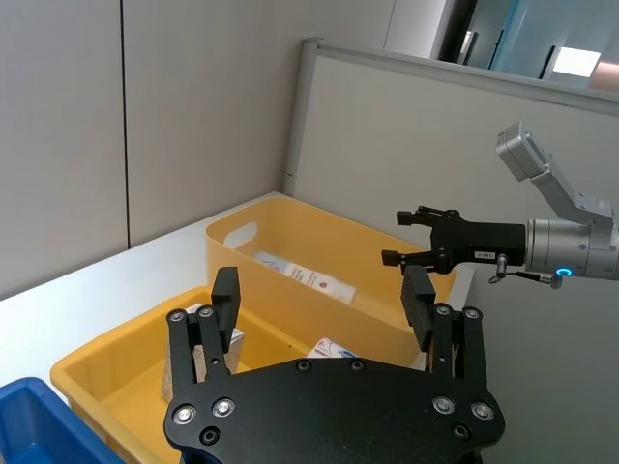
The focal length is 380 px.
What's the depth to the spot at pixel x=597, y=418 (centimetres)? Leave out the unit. 72.5
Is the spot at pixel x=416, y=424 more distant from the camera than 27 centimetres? No.
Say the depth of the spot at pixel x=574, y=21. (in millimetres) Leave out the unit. 1950
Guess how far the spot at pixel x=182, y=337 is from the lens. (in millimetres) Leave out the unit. 147
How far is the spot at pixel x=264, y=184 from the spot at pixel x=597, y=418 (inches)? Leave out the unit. 33.0
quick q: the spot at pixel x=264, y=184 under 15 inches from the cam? No.
